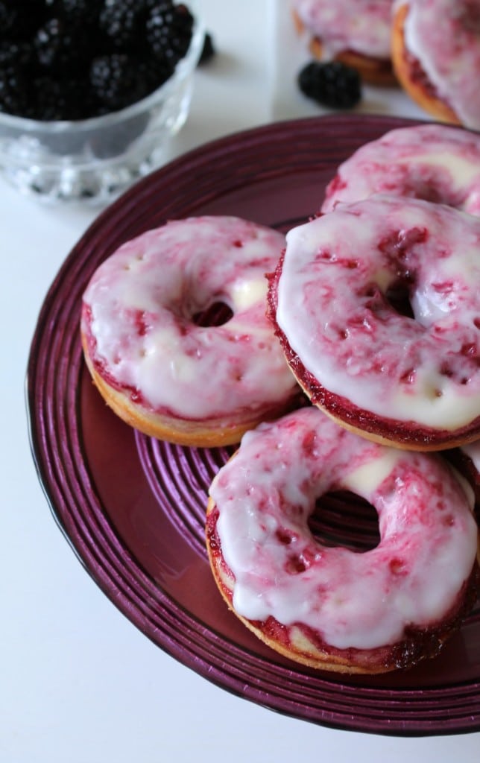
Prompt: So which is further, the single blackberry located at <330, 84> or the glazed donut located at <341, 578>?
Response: single blackberry

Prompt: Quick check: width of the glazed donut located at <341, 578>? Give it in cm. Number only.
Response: 7.8

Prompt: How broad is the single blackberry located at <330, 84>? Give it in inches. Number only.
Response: 0.7

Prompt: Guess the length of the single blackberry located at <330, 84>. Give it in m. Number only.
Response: 0.025

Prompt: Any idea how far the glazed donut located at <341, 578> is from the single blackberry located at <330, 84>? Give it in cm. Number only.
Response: 22.7

